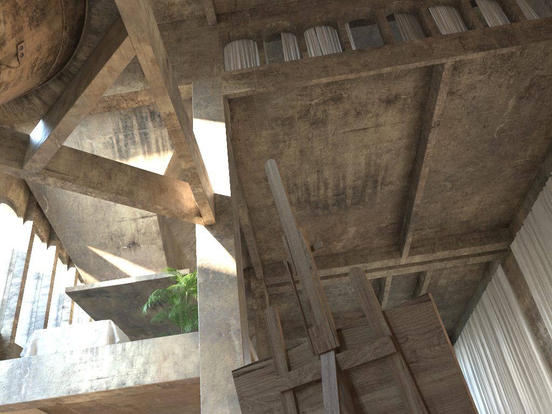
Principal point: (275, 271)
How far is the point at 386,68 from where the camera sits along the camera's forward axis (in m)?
9.13

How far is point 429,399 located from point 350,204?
12.7m

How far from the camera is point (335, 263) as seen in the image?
15517mm

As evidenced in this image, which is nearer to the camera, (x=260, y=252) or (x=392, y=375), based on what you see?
(x=392, y=375)

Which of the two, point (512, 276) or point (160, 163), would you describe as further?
point (512, 276)

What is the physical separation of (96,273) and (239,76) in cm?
514

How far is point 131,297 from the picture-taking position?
1030 centimetres

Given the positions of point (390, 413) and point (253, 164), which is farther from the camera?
point (253, 164)

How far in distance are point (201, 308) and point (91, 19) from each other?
3848 millimetres

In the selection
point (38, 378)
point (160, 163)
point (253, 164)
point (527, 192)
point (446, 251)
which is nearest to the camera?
point (38, 378)

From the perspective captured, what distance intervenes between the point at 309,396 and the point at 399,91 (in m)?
10.3

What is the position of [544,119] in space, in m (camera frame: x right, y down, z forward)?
(6.53, -3.68, 11.54)

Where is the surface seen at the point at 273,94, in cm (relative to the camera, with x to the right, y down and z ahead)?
(-5, -375, 1004)

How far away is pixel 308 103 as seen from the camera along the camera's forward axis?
10.3 m

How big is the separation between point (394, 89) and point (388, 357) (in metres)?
10.2

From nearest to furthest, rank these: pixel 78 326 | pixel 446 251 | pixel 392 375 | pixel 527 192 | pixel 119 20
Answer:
pixel 392 375
pixel 119 20
pixel 78 326
pixel 527 192
pixel 446 251

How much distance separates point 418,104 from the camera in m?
10.7

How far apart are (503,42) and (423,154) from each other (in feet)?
9.62

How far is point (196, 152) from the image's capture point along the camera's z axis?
6806 millimetres

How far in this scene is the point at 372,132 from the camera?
1129 centimetres

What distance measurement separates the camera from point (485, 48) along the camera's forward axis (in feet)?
29.8

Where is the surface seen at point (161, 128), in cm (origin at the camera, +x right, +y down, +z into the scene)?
(-241, -301, 997)

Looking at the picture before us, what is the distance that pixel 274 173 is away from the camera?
154 cm
